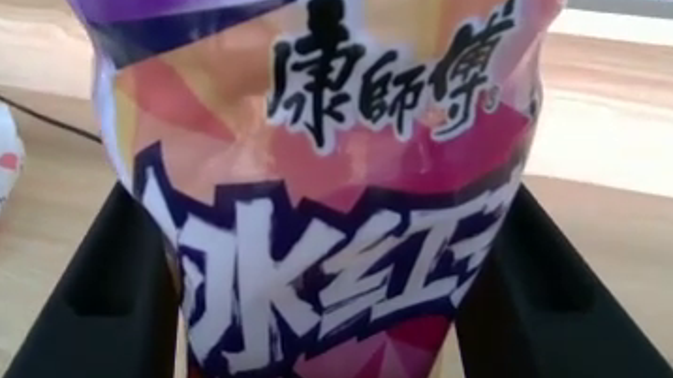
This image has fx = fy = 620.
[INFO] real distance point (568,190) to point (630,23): 139 mm.
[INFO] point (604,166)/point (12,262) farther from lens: Point (604,166).
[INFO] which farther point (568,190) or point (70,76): Point (70,76).
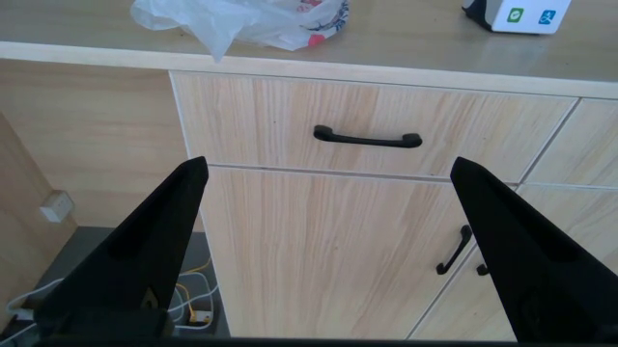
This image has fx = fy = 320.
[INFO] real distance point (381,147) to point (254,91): 168 mm.
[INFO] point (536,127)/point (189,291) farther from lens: Point (189,291).
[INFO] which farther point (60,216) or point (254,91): Point (60,216).
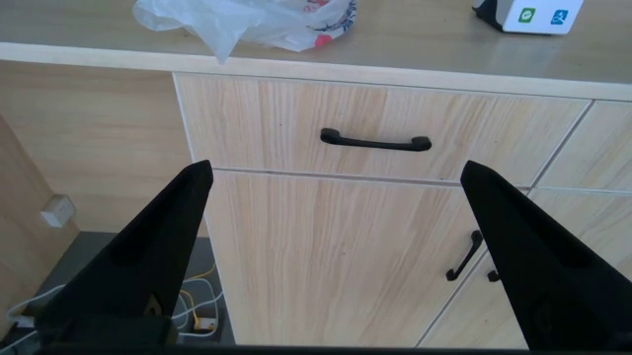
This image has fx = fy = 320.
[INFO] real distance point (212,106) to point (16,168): 1016 mm.
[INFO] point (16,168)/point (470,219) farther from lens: Point (16,168).
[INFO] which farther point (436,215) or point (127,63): Point (436,215).
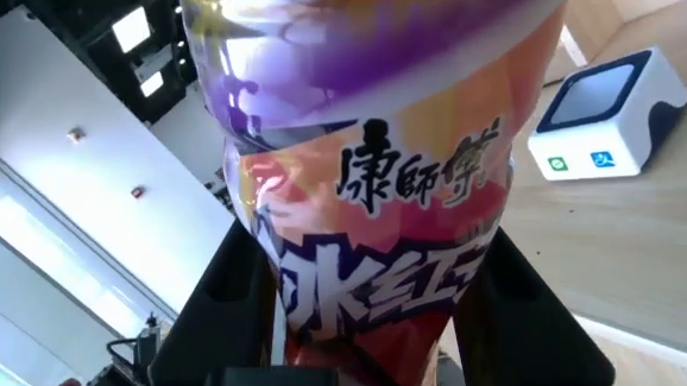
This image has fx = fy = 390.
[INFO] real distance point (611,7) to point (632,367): 587 mm.
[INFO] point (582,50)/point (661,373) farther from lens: Point (582,50).
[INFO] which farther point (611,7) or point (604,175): Point (611,7).
